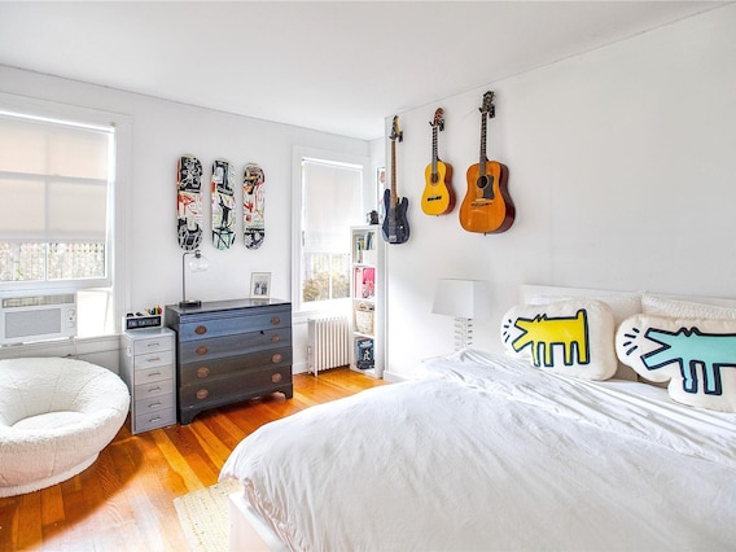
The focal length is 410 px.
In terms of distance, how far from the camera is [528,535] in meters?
0.91

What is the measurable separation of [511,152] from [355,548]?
8.75 feet

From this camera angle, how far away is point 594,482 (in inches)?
44.2

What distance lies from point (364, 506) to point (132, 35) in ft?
8.90

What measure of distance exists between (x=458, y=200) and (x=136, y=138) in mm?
2592

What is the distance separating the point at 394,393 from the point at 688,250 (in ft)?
5.79

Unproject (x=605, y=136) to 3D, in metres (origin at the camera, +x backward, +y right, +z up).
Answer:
(-2.43, 1.44, 0.84)

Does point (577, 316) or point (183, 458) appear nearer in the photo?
point (577, 316)

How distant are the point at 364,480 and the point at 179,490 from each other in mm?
1562

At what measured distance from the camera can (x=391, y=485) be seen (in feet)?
3.64

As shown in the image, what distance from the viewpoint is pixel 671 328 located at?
5.77 ft

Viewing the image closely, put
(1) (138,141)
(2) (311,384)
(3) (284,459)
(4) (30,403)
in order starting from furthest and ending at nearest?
1. (2) (311,384)
2. (1) (138,141)
3. (4) (30,403)
4. (3) (284,459)

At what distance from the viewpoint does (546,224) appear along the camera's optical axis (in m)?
2.72

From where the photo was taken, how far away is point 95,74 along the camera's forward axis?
287 centimetres

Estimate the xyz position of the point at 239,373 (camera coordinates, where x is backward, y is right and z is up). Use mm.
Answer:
(-3256, -1030, -783)

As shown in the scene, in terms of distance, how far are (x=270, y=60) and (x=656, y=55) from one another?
2275 mm

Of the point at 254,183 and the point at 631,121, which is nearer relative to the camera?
the point at 631,121

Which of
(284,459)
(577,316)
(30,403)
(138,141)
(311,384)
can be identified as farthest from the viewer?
(311,384)

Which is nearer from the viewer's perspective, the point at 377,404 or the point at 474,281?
the point at 377,404

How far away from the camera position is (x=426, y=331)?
3523mm

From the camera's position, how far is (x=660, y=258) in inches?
88.4

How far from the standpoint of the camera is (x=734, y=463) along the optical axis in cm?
121

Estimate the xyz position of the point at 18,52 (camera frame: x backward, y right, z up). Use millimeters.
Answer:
(-2556, -2176, 1393)
